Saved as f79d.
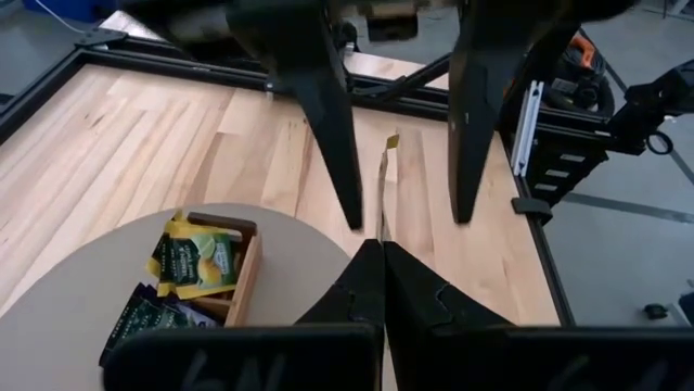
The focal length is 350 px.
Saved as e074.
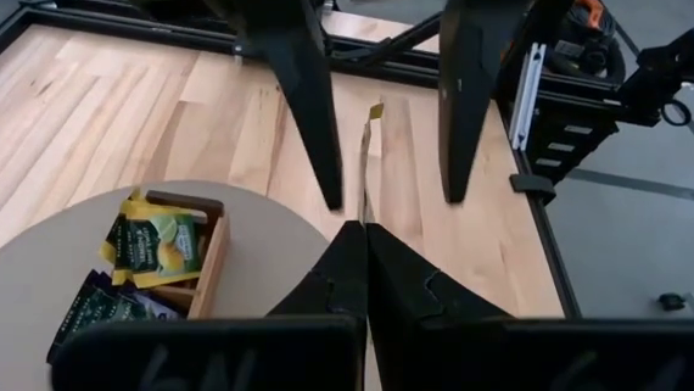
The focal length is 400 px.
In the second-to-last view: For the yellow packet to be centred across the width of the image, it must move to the right.
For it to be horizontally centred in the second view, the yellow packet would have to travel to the right.
